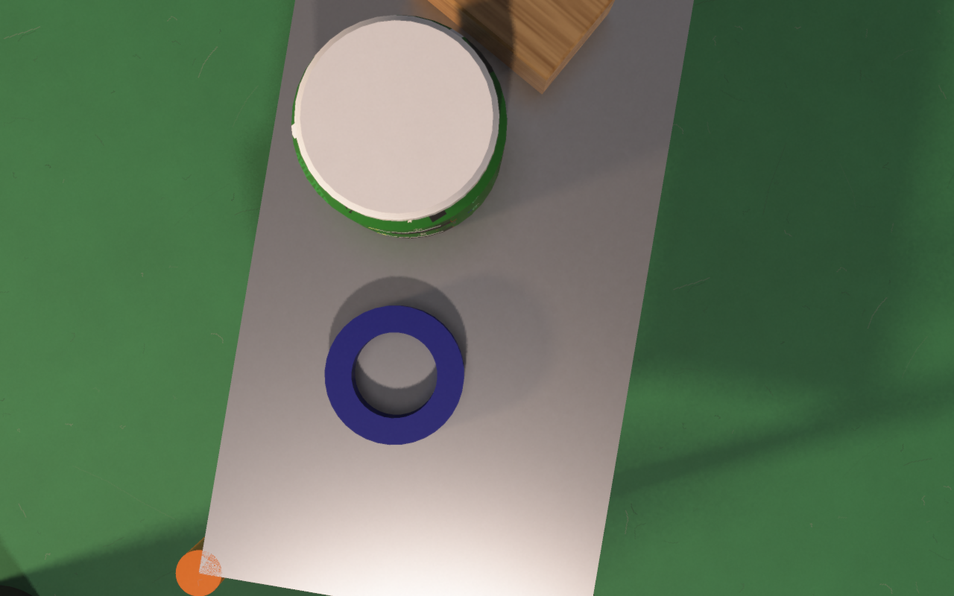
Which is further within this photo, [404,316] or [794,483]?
[794,483]

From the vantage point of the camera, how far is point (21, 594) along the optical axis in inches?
43.11

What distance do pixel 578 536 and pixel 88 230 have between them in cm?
52.6

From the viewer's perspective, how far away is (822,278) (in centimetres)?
110.3

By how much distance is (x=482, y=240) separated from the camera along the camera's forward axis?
0.678 metres

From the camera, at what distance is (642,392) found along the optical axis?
1104 mm

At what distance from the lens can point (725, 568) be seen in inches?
43.47

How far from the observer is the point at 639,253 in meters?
0.678

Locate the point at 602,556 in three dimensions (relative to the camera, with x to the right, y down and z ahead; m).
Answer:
(0.078, 0.161, 1.104)

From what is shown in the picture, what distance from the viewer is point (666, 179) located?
3.619 feet

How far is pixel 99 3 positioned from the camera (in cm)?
110.2

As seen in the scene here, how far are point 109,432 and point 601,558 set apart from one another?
1.039 ft

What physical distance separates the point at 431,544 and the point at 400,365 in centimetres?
7.0

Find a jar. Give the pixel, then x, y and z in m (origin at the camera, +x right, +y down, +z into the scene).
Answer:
(400, 125), at (-0.024, -0.055, 0.565)

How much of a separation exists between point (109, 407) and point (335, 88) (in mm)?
585

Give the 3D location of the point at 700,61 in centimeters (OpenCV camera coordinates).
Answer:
(13.9, -14.7, 110.3)

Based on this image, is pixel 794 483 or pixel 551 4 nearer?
pixel 551 4

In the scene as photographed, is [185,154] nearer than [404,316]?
No
